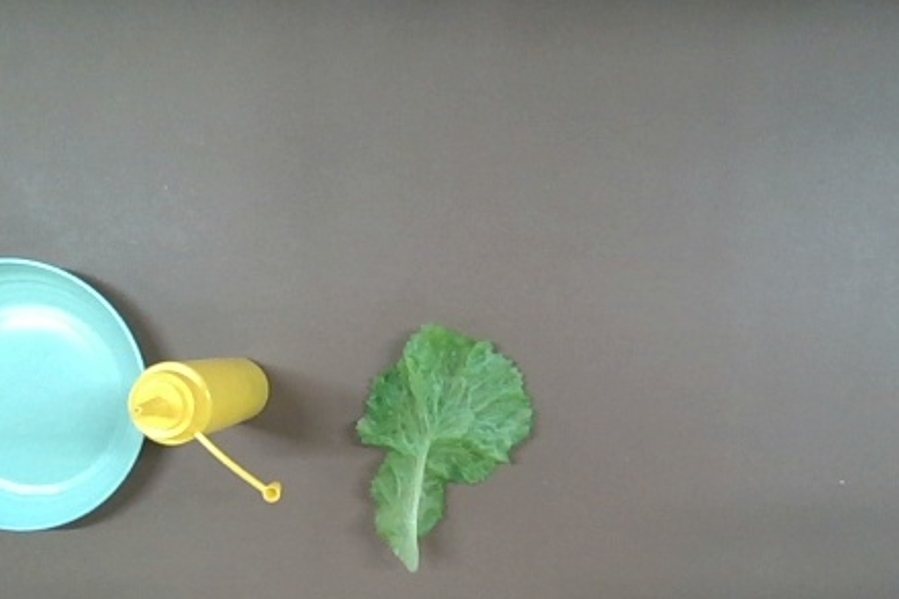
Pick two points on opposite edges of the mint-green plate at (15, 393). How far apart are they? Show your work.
Real size ≈ 20.0 cm
Edge pixels: (12, 258), (12, 530)
Apparent size = 530 − 258 = 272 px
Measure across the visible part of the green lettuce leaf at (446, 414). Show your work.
Real size ≈ 14.3 cm
Edge pixels: (372, 502), (499, 352)
Apparent size = √((499 − 372)² + (502 − 352)²) = 197 px
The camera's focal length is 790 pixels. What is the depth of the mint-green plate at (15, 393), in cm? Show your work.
Distance from the camera = focal length × real size / apparent size = 790 × 20.0 / 272 = 58.1 cm
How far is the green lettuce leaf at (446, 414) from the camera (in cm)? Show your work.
Distance from the camera = focal length × real size / apparent size = 790 × 14.3 / 197 = 57.3 cm
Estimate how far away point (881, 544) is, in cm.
59.0
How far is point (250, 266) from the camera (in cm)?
58.2
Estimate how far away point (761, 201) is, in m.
0.57
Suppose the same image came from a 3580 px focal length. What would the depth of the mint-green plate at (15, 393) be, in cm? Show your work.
Distance from the camera = focal length × real size / apparent size = 3580 × 20.0 / 272 = 263.2 cm
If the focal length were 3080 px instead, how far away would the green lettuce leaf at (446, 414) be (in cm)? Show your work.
Distance from the camera = focal length × real size / apparent size = 3080 × 14.3 / 197 = 223.6 cm
